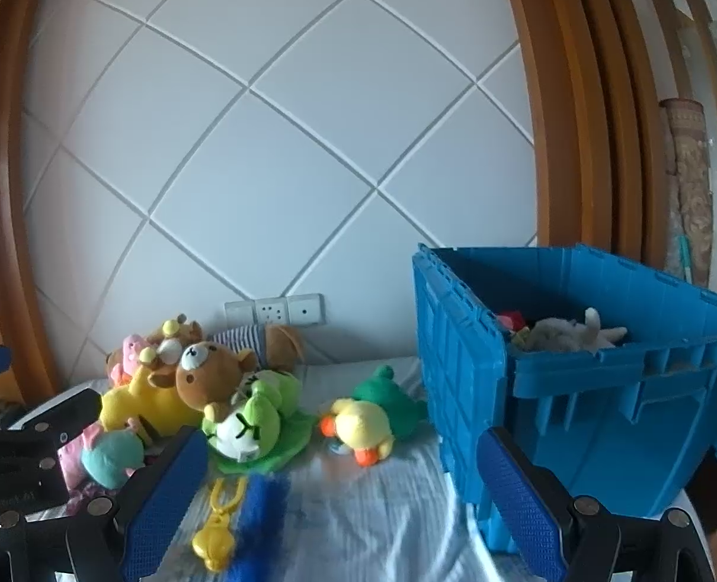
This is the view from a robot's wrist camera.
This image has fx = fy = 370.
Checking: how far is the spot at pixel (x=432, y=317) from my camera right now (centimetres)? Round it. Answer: Roughly 49 centimetres.
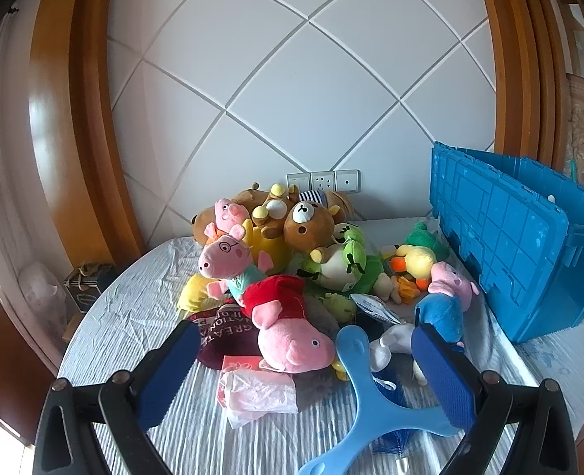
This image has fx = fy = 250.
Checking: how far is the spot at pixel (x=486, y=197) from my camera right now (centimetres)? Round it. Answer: Roughly 39 centimetres.
